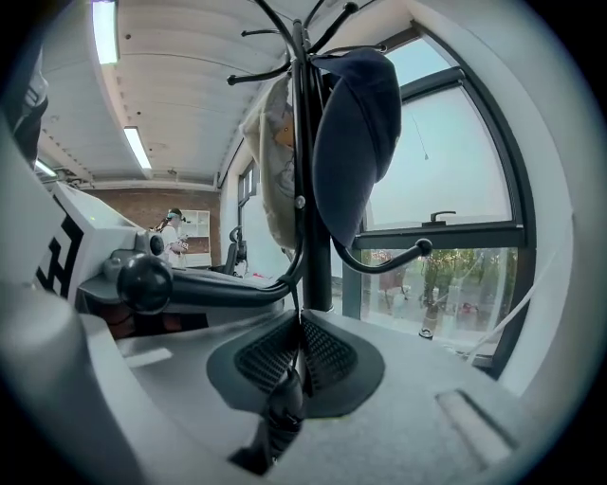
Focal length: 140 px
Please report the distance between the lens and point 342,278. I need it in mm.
~864 millimetres
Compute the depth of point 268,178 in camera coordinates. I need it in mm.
~111 millimetres
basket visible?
No
